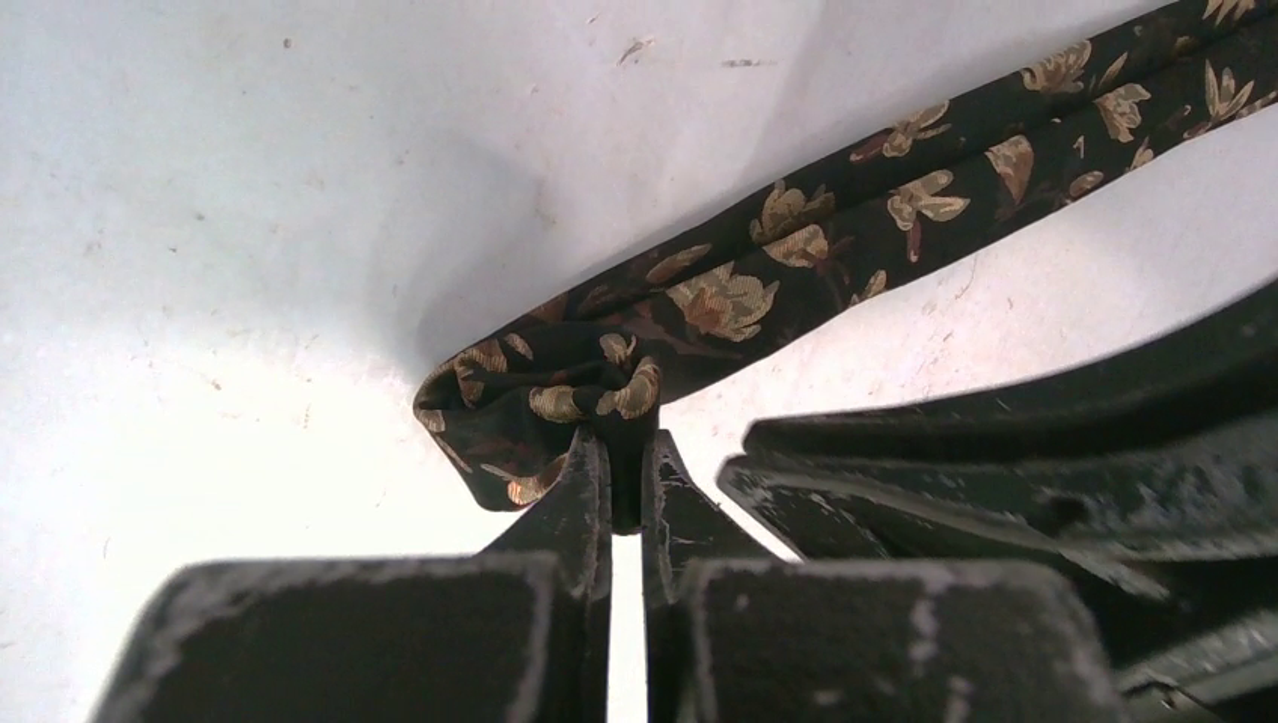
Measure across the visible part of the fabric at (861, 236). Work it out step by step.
Physical size ≈ 4.7 cm
Endpoints: (819, 160), (890, 288)
Size in the image = √((890 - 819)² + (288 - 160)²) = 146 px
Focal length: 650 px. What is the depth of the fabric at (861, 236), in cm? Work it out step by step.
Depth = focal length × physical size / size in the image = 650 × 4.7 / 146 = 20.9 cm
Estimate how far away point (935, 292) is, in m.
0.246
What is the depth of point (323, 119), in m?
0.129
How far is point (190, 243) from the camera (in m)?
0.126
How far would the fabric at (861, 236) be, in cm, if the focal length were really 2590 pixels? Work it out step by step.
Depth = focal length × physical size / size in the image = 2590 × 4.7 / 146 = 83.4 cm
